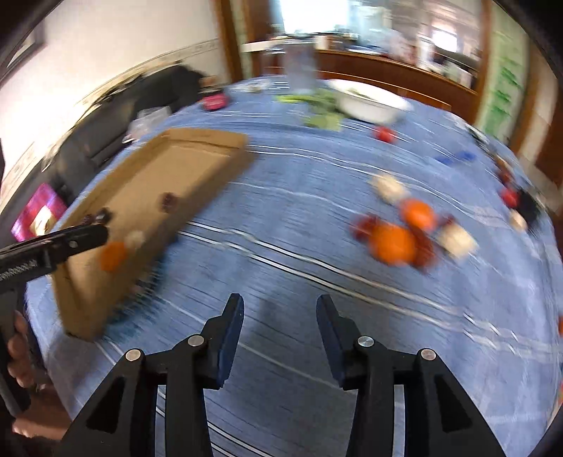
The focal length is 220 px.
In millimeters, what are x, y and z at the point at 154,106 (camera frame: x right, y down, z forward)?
(-710, -708, 931)

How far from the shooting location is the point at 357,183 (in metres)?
0.23

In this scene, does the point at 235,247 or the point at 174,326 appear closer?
the point at 174,326

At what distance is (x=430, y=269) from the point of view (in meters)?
0.16

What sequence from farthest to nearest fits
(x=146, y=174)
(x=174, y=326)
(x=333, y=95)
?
1. (x=333, y=95)
2. (x=146, y=174)
3. (x=174, y=326)

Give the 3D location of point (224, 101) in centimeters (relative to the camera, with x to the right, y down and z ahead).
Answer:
(-13.3, -30.4, 43.6)

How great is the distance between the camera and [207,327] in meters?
0.08

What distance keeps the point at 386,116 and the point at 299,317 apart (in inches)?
13.70

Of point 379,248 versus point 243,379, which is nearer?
point 243,379

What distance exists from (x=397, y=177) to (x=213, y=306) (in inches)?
9.69

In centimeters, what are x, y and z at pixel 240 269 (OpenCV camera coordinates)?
(-3.5, 3.4, 17.8)

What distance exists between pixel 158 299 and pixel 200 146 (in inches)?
9.61

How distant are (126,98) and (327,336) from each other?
1364 millimetres

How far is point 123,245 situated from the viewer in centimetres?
17.9

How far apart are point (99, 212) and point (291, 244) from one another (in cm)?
27.0

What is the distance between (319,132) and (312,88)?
19.8 centimetres

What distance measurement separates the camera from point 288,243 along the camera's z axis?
19.1cm

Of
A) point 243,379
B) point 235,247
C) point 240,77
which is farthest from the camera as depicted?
point 240,77

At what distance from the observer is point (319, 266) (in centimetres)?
17.5

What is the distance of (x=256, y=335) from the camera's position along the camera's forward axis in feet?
0.47

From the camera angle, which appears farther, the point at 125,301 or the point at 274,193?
the point at 274,193

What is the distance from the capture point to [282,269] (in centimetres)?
17.5

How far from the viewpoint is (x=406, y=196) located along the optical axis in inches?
8.47
